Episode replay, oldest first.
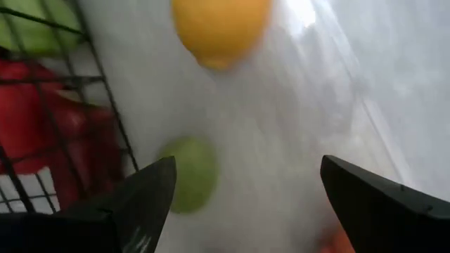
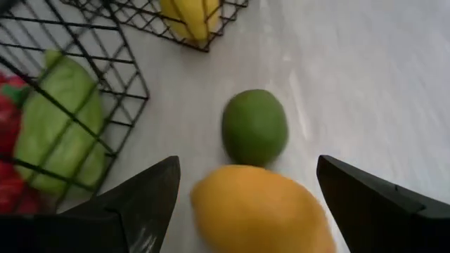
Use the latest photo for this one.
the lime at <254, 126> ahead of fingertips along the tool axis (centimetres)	3.0
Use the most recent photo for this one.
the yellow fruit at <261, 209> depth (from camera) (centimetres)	10.0
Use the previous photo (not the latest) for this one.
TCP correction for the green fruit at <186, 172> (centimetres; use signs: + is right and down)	(-4.2, +3.6)
